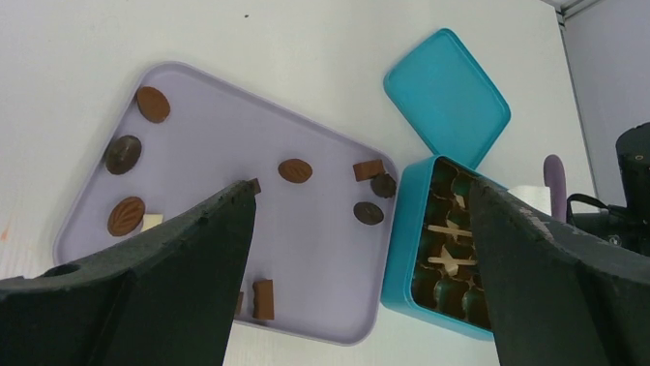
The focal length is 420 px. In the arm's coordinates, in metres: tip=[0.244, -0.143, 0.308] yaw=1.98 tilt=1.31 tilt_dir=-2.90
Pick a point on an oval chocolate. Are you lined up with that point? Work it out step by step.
Oval chocolate: pixel (125, 148)
Going straight down, the gripper lands at: (197, 259)
Offset right in the image ~ -0.077 m
Offset up in the image ~ 0.087 m
Image right, in the arm's axes = (cos(yaw), sin(yaw)) = (cos(1.98), sin(1.98)) = (-0.398, 0.917)
Image up, in the arm's axes = (-sin(yaw), cos(yaw)) = (-0.917, -0.398)
Move = offset right * image right + offset up * image up = -0.077 * (-0.398, 0.917) + 0.087 * (-0.917, -0.398) = (-0.049, -0.105) m
New position = tip + move = (0.244, -0.143) + (-0.049, -0.105) = (0.195, -0.248) m
Distance to move = sqrt((-0.049)**2 + (-0.105)**2) = 0.116 m
Lined up (within 0.02 m)? 0.116 >= 0.02, so no
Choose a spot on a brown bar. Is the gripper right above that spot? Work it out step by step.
Brown bar: pixel (264, 288)
Going straight down, the gripper lands at: (197, 259)
Offset right in the image ~ 0.059 m
Offset up in the image ~ -0.025 m
Image right, in the arm's axes = (cos(yaw), sin(yaw)) = (cos(1.98), sin(1.98)) = (-0.398, 0.917)
Image up, in the arm's axes = (-sin(yaw), cos(yaw)) = (-0.917, -0.398)
Move = offset right * image right + offset up * image up = 0.059 * (-0.398, 0.917) + (-0.025) * (-0.917, -0.398) = (-0.001, 0.064) m
New position = tip + move = (0.244, -0.143) + (-0.001, 0.064) = (0.243, -0.079) m
Distance to move = sqrt((-0.001)**2 + 0.064**2) = 0.064 m
Lined up (within 0.02 m)? 0.064 >= 0.02, so no
